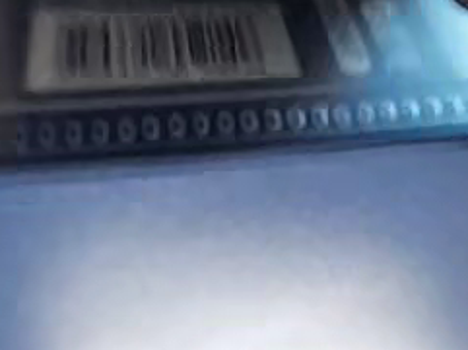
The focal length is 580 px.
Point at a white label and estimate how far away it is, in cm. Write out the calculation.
Pixel: (82, 49)
Edges: (29, 51), (293, 43)
Apparent size = √((293 - 29)² + (51 - 43)²) = 264 px
Physical size ≈ 3.9 cm
Depth = focal length · physical size / apparent size = 580 · 3.9 / 264 = 8.6 cm
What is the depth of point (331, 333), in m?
0.111
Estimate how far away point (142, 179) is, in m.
0.075
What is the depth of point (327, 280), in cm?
10.0
